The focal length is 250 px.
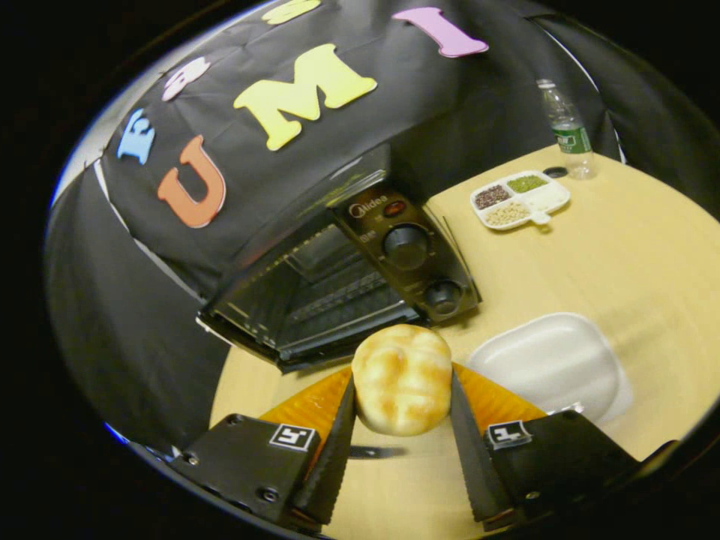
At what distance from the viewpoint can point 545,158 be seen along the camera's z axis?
37.2 cm

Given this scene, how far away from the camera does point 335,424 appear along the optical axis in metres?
0.08

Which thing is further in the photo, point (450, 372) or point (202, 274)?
point (202, 274)

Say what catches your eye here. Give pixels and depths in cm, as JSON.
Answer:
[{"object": "round bun", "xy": [402, 379], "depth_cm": 11.1}]

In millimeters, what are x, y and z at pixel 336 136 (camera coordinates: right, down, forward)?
(-78, -399, 552)

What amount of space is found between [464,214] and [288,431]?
17.95 inches

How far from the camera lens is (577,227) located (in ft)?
0.74

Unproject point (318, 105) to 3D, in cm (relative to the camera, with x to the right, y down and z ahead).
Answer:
(-13.7, -49.9, 50.0)

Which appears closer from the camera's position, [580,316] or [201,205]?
[580,316]

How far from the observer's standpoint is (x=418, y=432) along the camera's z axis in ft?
0.30

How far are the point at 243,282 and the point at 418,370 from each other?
0.723 feet

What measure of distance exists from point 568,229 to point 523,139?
18.07 inches

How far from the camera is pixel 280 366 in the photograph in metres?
0.34

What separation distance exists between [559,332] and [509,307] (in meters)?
0.07

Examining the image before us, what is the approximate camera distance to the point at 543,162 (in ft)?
1.21

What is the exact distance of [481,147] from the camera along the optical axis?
1.688ft

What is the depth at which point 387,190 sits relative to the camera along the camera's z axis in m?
0.17
